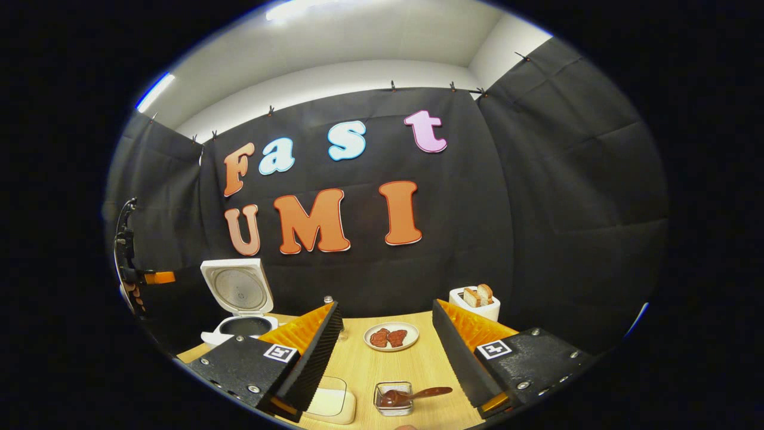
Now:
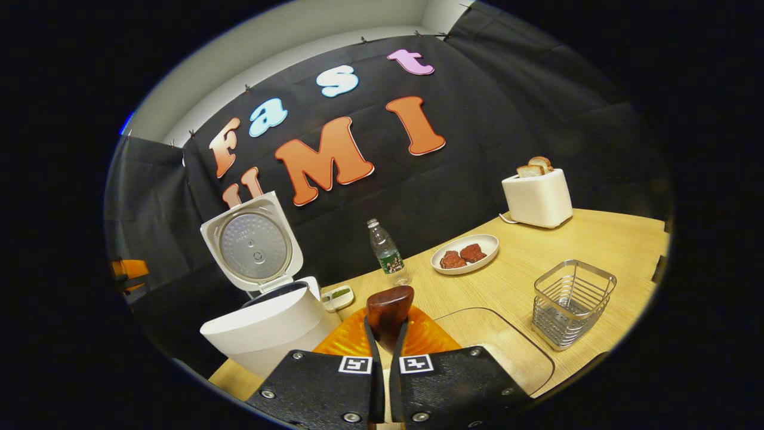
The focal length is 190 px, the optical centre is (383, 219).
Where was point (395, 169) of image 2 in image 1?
[368, 251]
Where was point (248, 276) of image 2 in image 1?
[230, 303]
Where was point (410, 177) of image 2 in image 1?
[380, 260]
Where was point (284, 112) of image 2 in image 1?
[291, 160]
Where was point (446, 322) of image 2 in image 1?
[343, 380]
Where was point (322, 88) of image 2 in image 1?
[330, 146]
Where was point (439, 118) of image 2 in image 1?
[425, 210]
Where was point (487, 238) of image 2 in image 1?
[414, 331]
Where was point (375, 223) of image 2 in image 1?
[330, 300]
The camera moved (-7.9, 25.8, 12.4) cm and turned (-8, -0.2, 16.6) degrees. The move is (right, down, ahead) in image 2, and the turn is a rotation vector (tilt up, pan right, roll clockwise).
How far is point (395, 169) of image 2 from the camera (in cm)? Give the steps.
In image 1: (368, 251)
Lens distortion: too large to triangulate
Depth: about 68.2 cm
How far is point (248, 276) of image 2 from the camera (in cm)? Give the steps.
In image 1: (230, 303)
Lens distortion: too large to triangulate
Depth: about 36.3 cm
